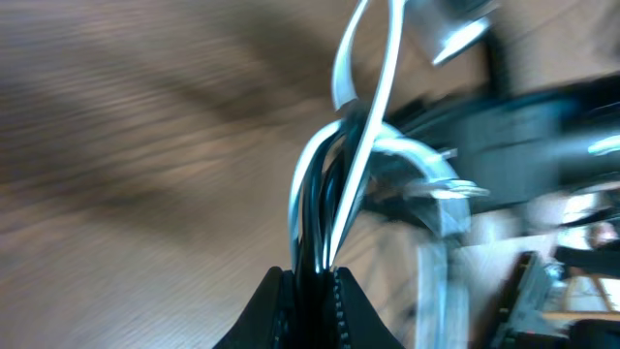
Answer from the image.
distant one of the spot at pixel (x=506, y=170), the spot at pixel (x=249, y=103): spot at pixel (x=249, y=103)
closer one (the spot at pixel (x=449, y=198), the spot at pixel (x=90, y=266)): spot at pixel (x=449, y=198)
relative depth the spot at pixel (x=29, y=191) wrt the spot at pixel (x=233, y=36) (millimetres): -139
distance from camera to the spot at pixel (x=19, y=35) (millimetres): 261
